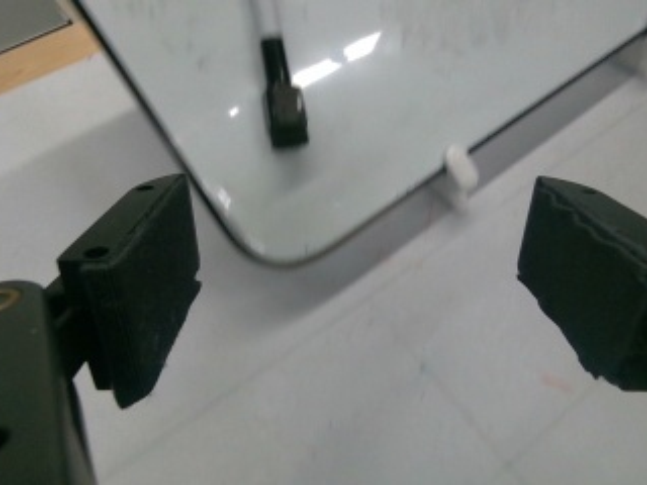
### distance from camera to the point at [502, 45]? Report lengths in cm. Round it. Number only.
23

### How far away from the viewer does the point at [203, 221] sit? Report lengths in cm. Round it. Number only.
26

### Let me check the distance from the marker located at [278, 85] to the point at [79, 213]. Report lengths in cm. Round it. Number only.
16

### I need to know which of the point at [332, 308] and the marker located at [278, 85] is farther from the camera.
point at [332, 308]

